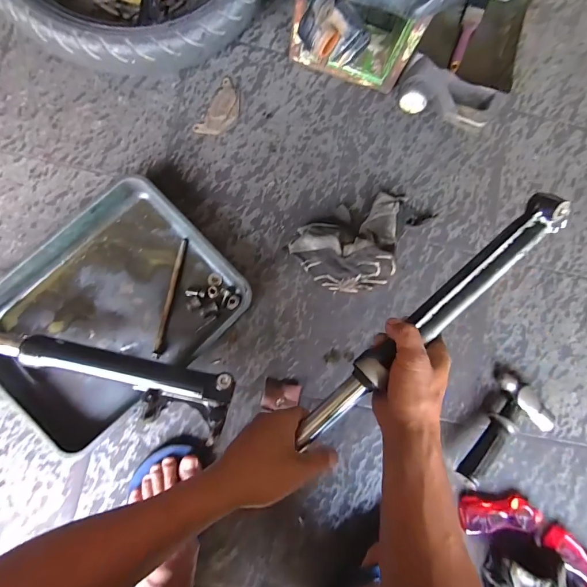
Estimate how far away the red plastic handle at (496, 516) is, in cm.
55.2
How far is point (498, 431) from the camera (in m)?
0.53
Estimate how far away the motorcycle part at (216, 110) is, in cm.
59.4
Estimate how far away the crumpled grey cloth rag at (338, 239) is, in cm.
56.4
